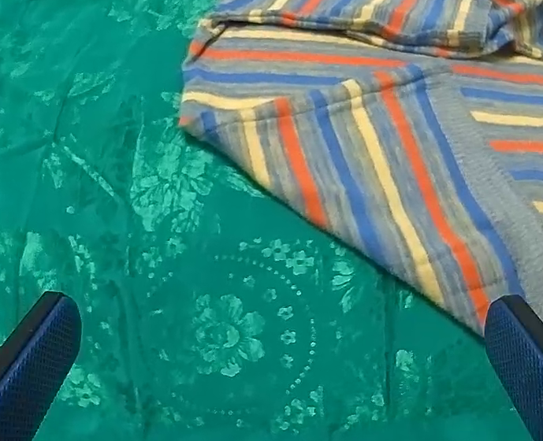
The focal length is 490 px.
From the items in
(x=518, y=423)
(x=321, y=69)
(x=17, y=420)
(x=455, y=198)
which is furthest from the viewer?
(x=321, y=69)

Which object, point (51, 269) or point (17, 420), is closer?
point (17, 420)

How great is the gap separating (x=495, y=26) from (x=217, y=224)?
0.954ft

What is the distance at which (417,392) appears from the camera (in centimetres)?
26.2

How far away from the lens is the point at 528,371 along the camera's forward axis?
9.1cm

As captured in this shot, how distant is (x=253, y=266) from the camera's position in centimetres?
28.8

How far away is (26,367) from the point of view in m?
0.088

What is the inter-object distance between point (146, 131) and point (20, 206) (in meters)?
0.104

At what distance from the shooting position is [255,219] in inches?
11.80

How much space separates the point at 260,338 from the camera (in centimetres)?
27.5

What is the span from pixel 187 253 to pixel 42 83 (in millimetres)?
198

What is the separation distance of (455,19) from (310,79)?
0.491ft

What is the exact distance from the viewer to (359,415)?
261 mm

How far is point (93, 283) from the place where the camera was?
0.283m

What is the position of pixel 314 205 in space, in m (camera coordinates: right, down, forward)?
(0.026, -0.009, 0.296)

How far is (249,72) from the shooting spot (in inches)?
13.90

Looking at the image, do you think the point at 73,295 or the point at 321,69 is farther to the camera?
the point at 321,69

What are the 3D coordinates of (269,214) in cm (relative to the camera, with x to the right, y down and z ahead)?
(-0.1, -0.4, 30.1)

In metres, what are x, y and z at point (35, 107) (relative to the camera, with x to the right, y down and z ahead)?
(-0.186, -0.084, 0.341)

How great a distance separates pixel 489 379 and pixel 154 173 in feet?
0.819

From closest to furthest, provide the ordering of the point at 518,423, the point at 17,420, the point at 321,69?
the point at 17,420
the point at 518,423
the point at 321,69

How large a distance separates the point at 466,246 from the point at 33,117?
321 mm
